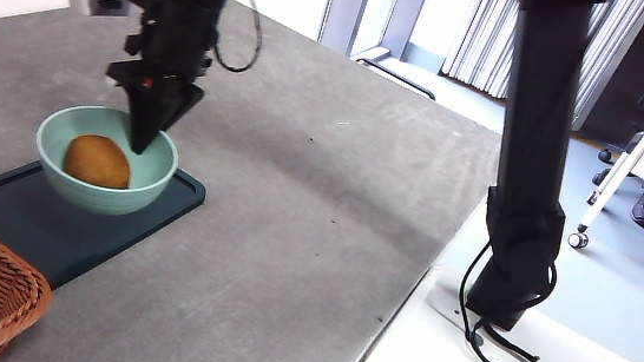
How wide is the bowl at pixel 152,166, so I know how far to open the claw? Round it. 13 cm
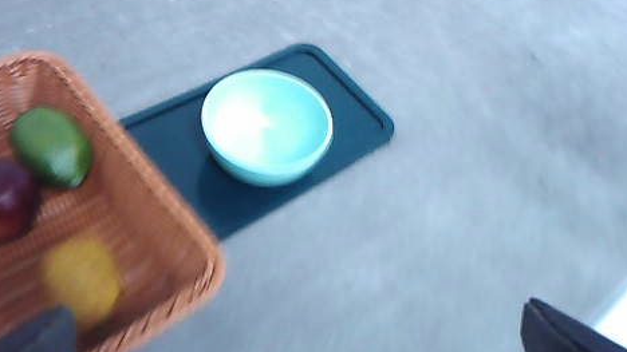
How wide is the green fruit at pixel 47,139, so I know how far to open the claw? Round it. 7 cm
